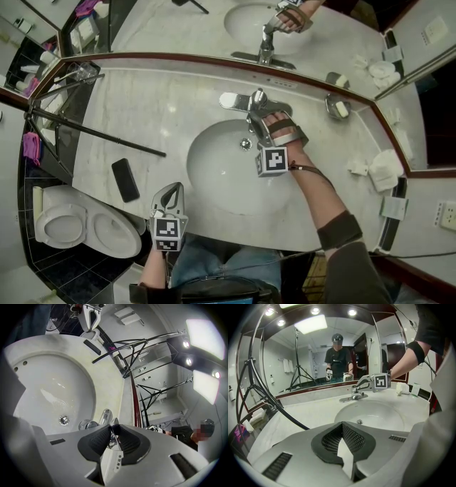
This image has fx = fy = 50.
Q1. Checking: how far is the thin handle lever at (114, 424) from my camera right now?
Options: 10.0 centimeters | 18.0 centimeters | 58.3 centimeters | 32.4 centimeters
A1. 10.0 centimeters

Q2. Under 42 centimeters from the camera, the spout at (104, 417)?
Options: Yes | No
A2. Yes

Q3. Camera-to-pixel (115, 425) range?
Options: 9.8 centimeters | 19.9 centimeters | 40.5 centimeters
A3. 9.8 centimeters

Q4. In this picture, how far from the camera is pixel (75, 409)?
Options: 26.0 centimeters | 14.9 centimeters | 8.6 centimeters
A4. 26.0 centimeters

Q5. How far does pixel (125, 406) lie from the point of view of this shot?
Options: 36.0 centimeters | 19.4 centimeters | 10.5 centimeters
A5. 36.0 centimeters

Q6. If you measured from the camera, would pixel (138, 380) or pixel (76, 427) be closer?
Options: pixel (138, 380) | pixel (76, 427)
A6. pixel (76, 427)

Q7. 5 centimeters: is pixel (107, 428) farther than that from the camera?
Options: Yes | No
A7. Yes

